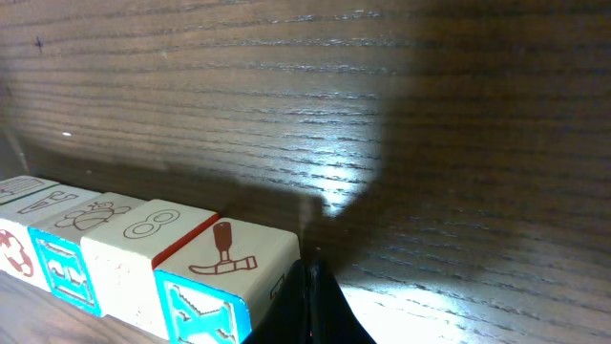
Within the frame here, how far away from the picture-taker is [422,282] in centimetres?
8.4

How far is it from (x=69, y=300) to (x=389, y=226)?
11.8 cm

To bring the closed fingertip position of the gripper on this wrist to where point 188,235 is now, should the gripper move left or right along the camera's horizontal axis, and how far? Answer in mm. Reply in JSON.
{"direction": "left", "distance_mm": 35}

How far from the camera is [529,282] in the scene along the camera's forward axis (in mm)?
72

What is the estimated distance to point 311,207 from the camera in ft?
0.296

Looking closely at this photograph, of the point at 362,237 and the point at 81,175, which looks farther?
the point at 81,175

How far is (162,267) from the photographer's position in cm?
8.5

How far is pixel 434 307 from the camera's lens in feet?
0.278

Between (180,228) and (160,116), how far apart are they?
0.038 metres

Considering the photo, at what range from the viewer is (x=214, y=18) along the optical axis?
0.083m

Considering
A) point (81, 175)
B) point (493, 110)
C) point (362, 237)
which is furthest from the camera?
point (81, 175)

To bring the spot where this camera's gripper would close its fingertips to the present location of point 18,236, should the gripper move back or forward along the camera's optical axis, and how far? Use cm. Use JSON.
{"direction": "forward", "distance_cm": 1.7}

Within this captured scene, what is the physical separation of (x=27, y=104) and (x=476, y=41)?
170mm

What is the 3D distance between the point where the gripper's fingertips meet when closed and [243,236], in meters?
0.023

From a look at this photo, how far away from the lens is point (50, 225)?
10.7 centimetres

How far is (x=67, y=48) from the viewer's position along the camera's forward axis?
4.36 inches

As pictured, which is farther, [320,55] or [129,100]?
[129,100]

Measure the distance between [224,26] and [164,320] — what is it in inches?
3.39

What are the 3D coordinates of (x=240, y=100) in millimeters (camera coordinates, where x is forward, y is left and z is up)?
(88, 18, 20)

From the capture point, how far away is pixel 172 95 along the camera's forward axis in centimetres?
9.8

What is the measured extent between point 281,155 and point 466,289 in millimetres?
60

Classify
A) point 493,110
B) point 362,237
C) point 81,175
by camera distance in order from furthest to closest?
1. point 81,175
2. point 362,237
3. point 493,110

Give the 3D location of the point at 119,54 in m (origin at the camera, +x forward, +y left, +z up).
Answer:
(0.101, 0.060, 0.038)

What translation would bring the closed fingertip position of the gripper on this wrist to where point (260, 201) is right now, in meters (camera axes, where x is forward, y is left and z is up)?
(0.003, 0.013, 0.025)

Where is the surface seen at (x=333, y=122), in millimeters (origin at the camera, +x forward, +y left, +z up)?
(79, -8, 12)
